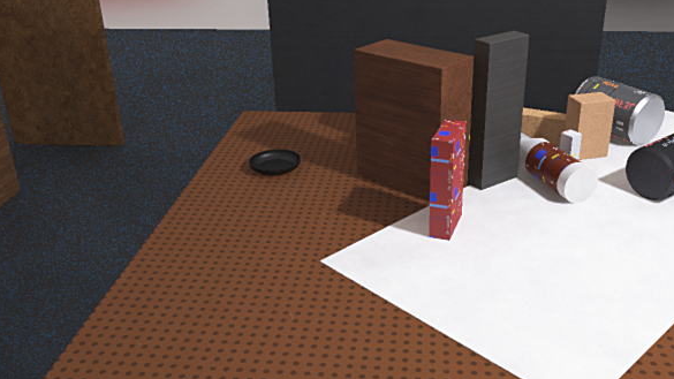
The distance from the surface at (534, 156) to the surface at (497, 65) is 13.6 cm.
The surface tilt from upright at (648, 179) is 0°.
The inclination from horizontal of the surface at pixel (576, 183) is 90°.
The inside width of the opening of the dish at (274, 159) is 6.7 cm.
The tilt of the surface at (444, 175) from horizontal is 90°.
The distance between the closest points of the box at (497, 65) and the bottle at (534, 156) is 0.7 cm.
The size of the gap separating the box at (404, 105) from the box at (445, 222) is 2.2 cm.
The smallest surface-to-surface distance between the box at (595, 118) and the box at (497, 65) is 9.9 cm.
